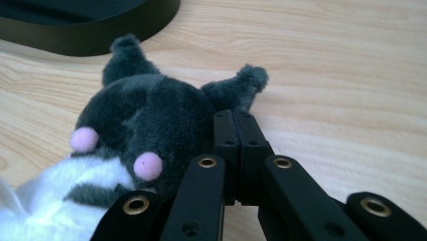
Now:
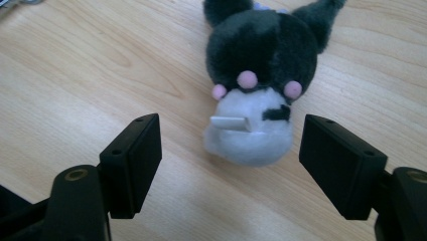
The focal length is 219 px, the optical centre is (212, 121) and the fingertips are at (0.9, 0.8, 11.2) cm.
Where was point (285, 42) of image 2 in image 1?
[156, 103]
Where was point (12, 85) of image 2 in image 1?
out of view
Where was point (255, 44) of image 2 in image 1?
[116, 101]
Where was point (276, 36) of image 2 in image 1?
[147, 95]
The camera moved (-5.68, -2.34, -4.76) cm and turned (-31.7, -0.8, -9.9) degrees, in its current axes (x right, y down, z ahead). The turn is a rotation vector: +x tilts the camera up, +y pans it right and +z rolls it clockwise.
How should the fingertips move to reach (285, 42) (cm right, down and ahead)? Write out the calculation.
In image 1: (156, 103)
Lens distortion: small
With the camera's turn undone = (156, 103) rotated by (31.7, 0.8, 9.9) degrees = (163, -52)
Disparity in x = 163 − 285 = -122 px
Pixels from centre = 163 − 212 = -49 px
Depth = (focal length × move right − pixels from centre × move ahead) / disparity = (219 × (-5.68) − (-49) × (-4.76)) / (-122) = (-1243.92 − 233.24) / (-122) = -1477.16 / (-122) = 12.1 cm
Right of the camera = (x − centre x) × depth / focal length = (285 − 212) × 12.1 / 219 = 4.0 cm
Down from the camera = (y − centre y) × depth / focal length = (42 − 121) × 12.1 / 219 = -4.4 cm
Offset = (right, down, depth) − fingertips = (4.0, -4.4, 12.1) − (0.9, 0.8, 11.2) = (3.1, -5.2, 0.9) cm
Would closing now pinch that exact spot? no
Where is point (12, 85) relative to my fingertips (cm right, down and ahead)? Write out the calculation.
In image 1: out of view, so can't triangulate
Depth by eye ≈ 17.6 cm
Right of the camera = (x − centre x) × depth / focal length = (12 − 212) × 17.6 / 219 = -16.1 cm
Down from the camera = (y − centre y) × depth / focal length = (85 − 121) × 17.6 / 219 = -2.9 cm
Offset = (right, down, depth) − fingertips = (-16.1, -2.9, 17.6) − (0.9, 0.8, 11.2) = (-17.0, -3.7, 6.4) cm
Would closing now pinch that exact spot? no
